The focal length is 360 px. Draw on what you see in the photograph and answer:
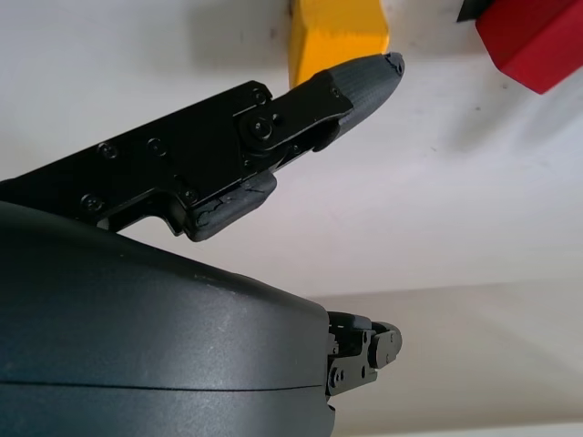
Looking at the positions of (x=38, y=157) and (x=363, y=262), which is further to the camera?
(x=363, y=262)

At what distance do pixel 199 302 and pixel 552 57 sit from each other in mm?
226

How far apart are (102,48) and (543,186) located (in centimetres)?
43.9

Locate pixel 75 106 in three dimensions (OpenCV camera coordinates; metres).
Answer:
(-0.174, -0.088, 0.276)

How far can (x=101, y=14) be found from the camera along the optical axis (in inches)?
8.44

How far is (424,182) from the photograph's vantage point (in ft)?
1.266

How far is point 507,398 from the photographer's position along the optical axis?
669mm

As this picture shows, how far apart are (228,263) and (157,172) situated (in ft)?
1.640

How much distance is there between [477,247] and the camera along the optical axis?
1.749 ft

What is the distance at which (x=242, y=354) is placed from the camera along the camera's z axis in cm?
7.2

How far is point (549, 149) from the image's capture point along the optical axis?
34.1 centimetres

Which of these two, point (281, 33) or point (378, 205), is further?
point (378, 205)

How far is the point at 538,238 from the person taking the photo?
0.511 m

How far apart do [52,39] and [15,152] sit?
0.480ft

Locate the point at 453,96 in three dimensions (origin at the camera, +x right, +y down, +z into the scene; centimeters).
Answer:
(12.2, -9.7, 28.3)

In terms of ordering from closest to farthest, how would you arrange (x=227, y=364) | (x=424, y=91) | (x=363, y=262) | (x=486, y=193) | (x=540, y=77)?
(x=227, y=364) < (x=540, y=77) < (x=424, y=91) < (x=486, y=193) < (x=363, y=262)

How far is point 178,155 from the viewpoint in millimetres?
80

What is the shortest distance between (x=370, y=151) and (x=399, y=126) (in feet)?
0.128

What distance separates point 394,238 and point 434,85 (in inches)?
10.55

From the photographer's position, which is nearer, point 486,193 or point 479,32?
point 479,32

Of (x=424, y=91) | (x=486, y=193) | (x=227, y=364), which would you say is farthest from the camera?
(x=486, y=193)

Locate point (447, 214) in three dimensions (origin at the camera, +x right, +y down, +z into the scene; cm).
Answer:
(18.6, -0.6, 44.7)

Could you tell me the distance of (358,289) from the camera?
0.694 meters
